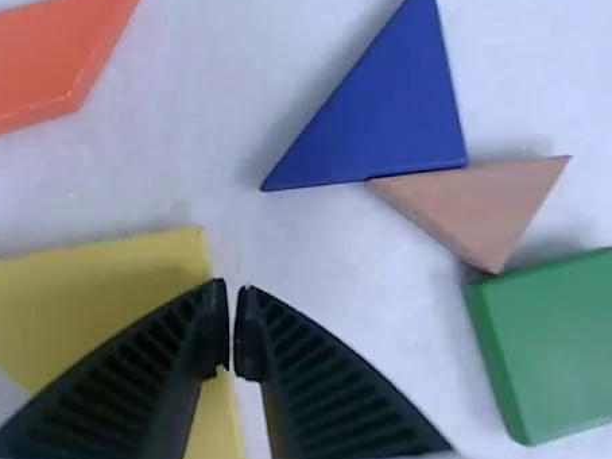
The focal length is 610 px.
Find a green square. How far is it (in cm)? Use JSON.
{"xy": [562, 340], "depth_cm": 14.5}
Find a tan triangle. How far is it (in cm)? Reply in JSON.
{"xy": [475, 205], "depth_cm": 14.8}
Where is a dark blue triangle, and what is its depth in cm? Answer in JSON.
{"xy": [380, 104], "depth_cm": 14.8}
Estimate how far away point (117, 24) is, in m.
0.143
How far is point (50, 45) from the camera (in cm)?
13.7
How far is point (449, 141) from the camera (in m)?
0.149
